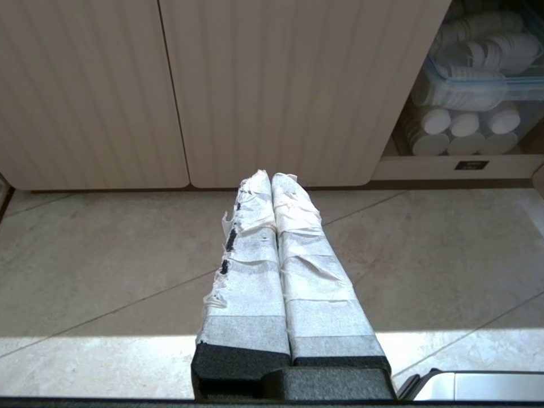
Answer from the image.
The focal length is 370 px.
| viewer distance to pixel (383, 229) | 0.894 m. |
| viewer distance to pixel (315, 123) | 0.722 m. |
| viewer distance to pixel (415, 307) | 0.782 m. |
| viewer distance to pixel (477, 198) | 0.968 m. |
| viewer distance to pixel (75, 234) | 0.825 m. |
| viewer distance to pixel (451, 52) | 0.841 m. |
